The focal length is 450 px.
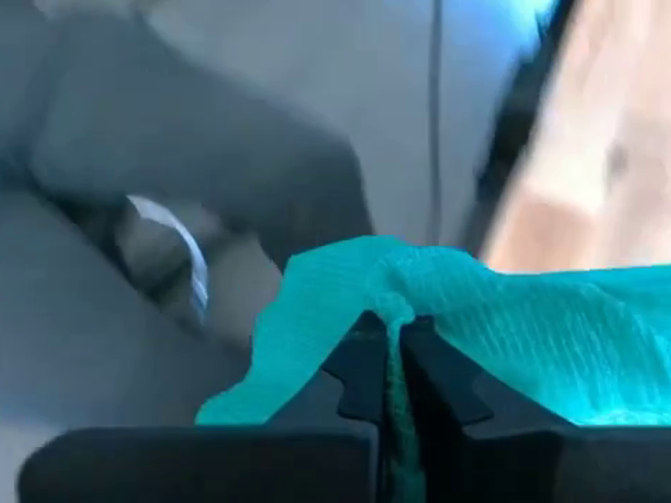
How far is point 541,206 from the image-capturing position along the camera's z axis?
0.291m

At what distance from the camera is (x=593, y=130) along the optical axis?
310 mm

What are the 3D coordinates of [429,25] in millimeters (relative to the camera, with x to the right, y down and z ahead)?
(81, -193, 385)

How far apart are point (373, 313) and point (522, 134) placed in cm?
25.8

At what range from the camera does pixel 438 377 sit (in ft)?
0.235

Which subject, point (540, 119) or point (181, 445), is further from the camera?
point (540, 119)

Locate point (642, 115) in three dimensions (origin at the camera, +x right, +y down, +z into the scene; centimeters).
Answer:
(21.5, -9.5, 31.0)

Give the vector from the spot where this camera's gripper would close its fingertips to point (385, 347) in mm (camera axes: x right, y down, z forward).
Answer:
(-4, -1, -23)

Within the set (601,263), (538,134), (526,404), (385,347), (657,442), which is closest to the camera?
(657,442)

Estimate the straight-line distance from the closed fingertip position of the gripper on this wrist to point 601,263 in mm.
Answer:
218

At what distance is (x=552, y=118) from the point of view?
12.58 inches

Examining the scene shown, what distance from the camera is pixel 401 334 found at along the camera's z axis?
0.302ft

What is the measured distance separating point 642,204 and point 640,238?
0.97 inches

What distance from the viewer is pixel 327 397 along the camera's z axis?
0.216 ft

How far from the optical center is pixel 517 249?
0.919 ft

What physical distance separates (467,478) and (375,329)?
4.1 cm

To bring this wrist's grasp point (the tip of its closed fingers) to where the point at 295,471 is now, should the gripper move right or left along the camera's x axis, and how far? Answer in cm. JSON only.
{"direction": "left", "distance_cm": 1.7}

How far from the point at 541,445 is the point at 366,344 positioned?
49mm

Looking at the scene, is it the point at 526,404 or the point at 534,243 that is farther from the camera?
the point at 534,243

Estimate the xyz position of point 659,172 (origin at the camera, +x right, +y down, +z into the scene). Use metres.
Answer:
(0.212, -0.052, 0.289)

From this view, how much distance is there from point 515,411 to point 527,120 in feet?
0.993

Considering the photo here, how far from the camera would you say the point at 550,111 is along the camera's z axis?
1.059 feet

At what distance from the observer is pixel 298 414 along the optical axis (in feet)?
0.201

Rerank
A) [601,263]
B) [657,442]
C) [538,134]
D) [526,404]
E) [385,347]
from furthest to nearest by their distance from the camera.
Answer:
[538,134] > [601,263] > [385,347] > [526,404] > [657,442]

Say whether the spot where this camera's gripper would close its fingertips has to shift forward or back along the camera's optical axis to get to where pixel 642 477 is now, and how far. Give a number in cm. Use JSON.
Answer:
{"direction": "back", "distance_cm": 7.3}

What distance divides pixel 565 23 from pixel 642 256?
210 mm
